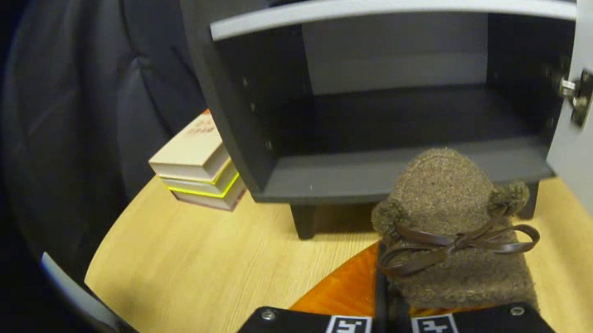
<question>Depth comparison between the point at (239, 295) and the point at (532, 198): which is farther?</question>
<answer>The point at (239, 295).</answer>
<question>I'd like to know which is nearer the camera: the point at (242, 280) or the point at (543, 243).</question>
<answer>The point at (543, 243).</answer>
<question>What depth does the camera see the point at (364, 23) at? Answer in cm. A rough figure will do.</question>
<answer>Approx. 35 centimeters.</answer>
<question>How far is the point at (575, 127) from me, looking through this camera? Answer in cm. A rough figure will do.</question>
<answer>Approx. 13 centimeters.</answer>
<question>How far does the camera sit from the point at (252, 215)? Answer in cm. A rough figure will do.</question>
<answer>Approx. 41 centimeters.</answer>
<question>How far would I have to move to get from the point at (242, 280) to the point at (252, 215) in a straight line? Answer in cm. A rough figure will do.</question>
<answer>Approx. 12 centimeters.</answer>
